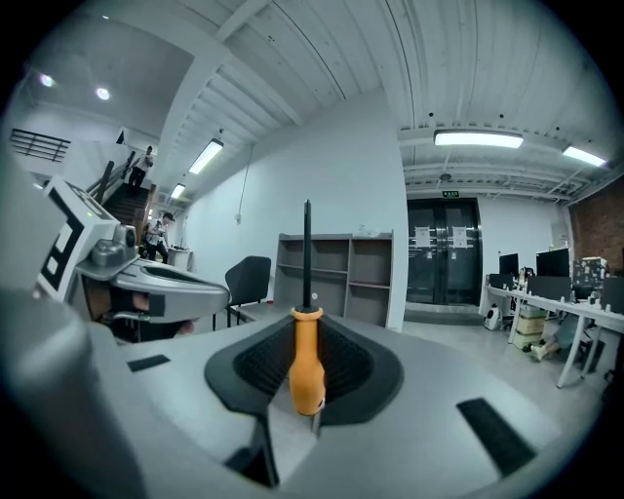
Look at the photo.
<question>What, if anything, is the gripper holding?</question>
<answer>A screwdriver with an orange handle</answer>
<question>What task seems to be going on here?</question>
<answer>The gripper seems to be holding up a screwdriver in an office-like room.</answer>
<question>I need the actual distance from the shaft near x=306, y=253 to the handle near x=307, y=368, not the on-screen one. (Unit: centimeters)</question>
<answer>9.2 cm</answer>
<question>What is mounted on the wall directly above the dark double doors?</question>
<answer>A green exit-style sign</answer>
